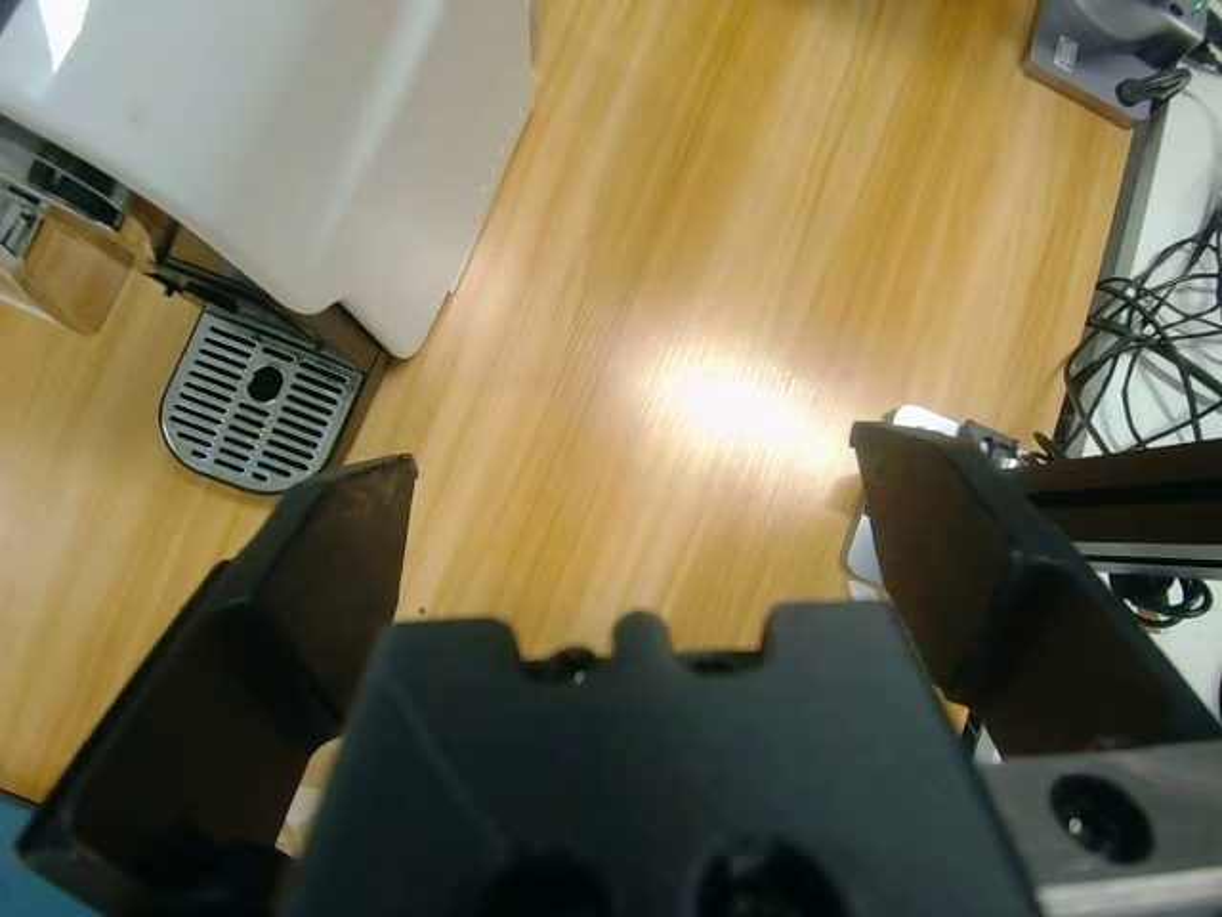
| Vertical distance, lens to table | 32.2 cm |
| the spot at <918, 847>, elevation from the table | 28.4 cm |
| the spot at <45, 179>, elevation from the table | 17.6 cm |
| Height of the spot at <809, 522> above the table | 0.0 cm |
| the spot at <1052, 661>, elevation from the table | 25.5 cm |
